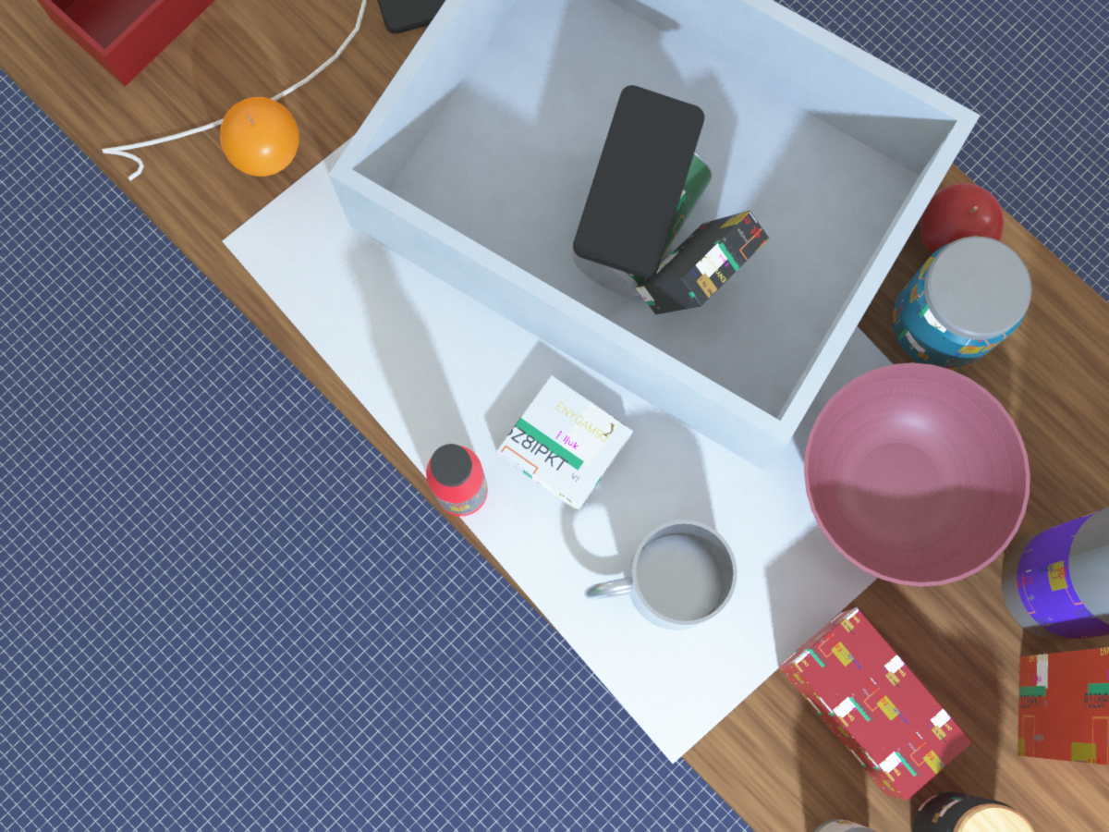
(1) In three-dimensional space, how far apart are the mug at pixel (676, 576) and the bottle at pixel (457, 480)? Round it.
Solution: 0.2 m.
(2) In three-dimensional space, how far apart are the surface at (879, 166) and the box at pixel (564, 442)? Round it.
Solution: 0.4 m.
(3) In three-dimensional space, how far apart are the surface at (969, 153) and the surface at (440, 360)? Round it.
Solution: 1.2 m.
